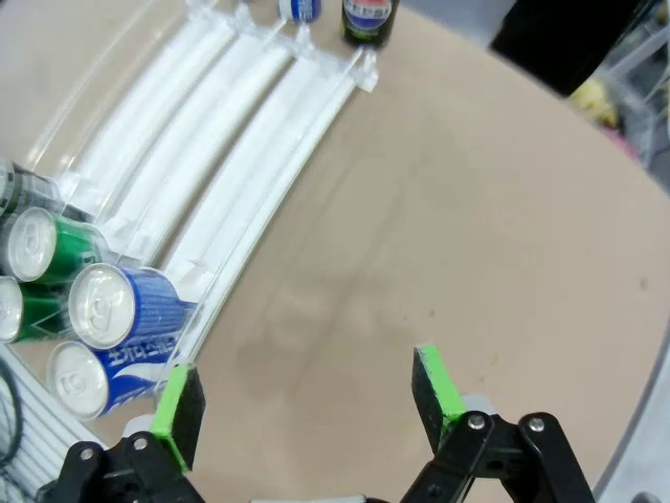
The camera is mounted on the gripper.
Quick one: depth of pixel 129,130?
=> ~347 millimetres.
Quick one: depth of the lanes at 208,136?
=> ~348 millimetres.
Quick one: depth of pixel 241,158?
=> ~346 millimetres.
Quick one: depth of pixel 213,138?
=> ~348 millimetres.
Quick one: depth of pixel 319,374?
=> ~333 millimetres.
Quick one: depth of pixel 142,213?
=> ~336 millimetres.
